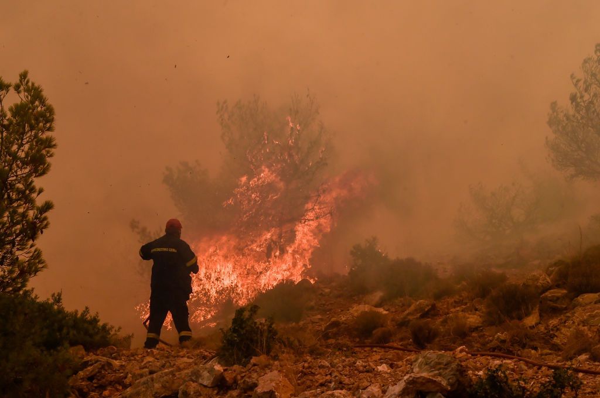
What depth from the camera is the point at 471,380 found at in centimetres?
377

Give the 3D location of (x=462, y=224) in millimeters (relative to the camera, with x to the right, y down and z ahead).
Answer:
(17915, 2808, 41344)

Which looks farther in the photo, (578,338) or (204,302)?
(204,302)

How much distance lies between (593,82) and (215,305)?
28665mm

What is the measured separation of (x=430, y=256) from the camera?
108 feet

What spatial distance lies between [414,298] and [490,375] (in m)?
8.21

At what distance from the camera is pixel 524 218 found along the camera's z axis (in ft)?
117

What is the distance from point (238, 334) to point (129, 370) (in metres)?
1.78

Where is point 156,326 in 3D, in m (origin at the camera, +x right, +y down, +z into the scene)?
(-3.47, 3.08, 9.04)

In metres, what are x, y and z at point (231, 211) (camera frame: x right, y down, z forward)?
(-6.75, 1.25, 37.12)

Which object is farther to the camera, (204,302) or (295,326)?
(204,302)

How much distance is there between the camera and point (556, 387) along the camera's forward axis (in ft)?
10.8

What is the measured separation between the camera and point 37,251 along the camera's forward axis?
559 cm

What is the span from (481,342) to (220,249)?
29490mm

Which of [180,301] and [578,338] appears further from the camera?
[180,301]

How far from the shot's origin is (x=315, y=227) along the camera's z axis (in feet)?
114

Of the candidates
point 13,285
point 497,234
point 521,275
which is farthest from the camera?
point 497,234

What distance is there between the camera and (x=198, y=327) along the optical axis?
2166cm

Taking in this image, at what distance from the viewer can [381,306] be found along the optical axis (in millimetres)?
11516

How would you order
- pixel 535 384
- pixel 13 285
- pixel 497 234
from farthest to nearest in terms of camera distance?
pixel 497 234, pixel 13 285, pixel 535 384

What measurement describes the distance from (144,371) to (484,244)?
36.4m

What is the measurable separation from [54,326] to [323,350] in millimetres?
4683

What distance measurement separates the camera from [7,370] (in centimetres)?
417
